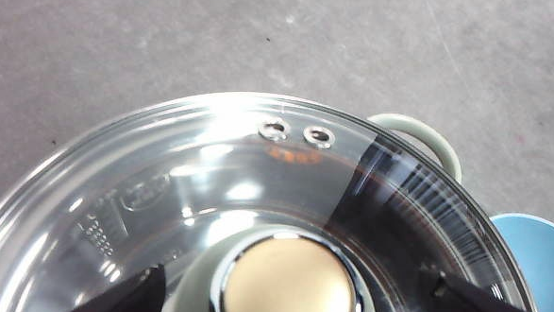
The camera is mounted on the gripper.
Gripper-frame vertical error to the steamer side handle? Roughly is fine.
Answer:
up by 10 mm
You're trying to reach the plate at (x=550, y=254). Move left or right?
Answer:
right
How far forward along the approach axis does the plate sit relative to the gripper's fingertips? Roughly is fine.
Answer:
172 mm
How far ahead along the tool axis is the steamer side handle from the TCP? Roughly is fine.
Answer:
142 mm
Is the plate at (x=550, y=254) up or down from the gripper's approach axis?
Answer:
down
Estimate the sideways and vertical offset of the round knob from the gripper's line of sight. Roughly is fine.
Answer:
left by 2 mm, down by 7 mm
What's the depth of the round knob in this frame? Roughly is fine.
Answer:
129 mm
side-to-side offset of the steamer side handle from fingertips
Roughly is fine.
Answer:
right by 82 mm
